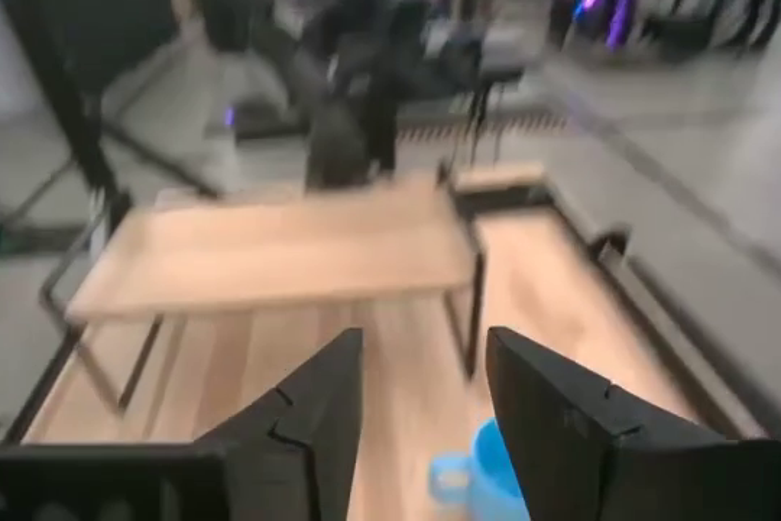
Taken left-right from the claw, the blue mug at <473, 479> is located 6 cm right.
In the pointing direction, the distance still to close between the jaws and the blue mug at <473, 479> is 19 cm.
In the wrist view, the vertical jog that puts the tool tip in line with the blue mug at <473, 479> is 24 cm down.
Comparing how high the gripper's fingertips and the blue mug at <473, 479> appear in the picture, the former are higher.
